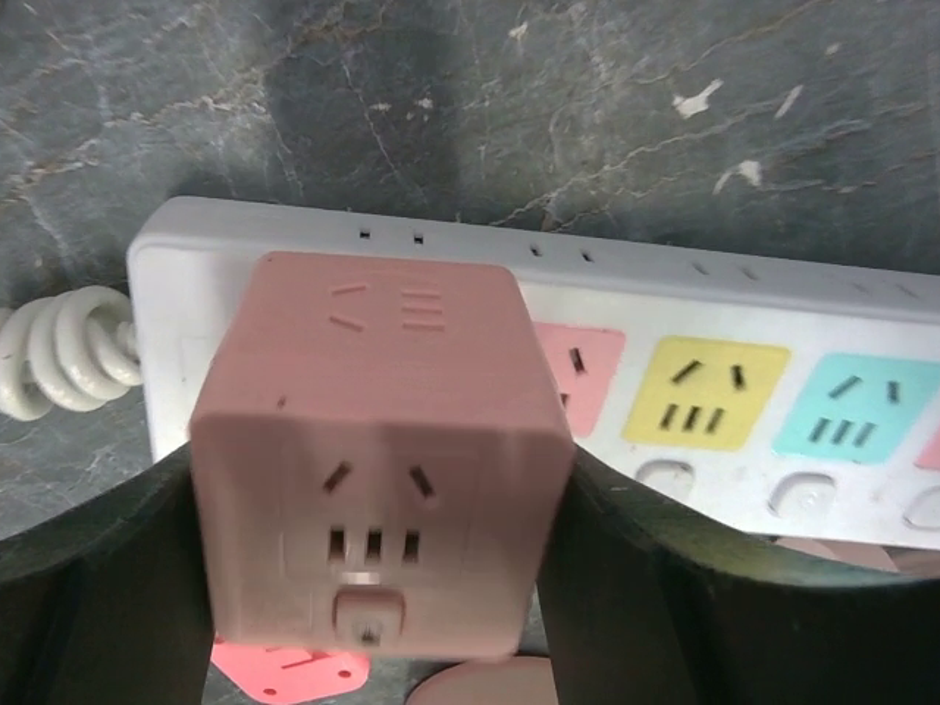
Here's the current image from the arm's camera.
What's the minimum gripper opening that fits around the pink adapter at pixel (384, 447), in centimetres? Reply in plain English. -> Around 5.6 centimeters across.
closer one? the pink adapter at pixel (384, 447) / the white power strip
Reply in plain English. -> The pink adapter, it seems.
